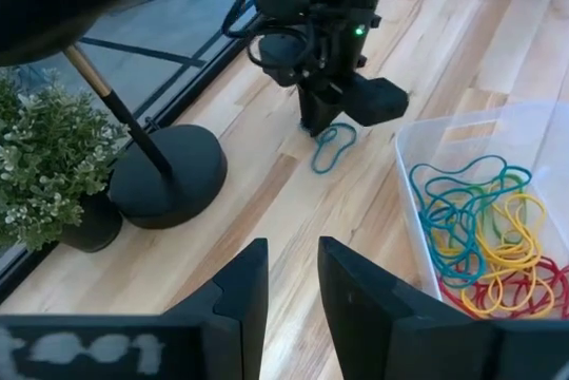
What's the distance from the claw tips to the small potted plant near (5, 158)?
Answer:
9.9 inches
